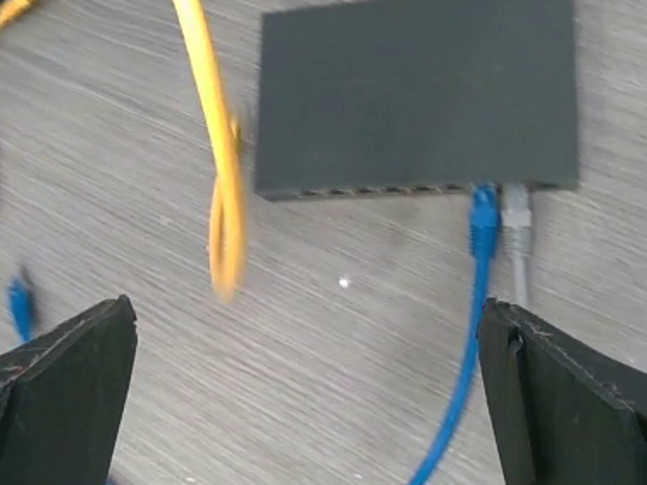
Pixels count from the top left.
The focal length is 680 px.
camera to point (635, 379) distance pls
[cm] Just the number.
9.8

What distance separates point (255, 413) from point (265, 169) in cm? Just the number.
12.8

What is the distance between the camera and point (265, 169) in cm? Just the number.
34.5

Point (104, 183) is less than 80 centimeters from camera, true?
yes

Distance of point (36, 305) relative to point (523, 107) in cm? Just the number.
30.1

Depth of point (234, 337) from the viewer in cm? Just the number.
36.5

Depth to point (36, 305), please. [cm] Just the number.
40.7

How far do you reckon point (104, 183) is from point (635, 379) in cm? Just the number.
36.0

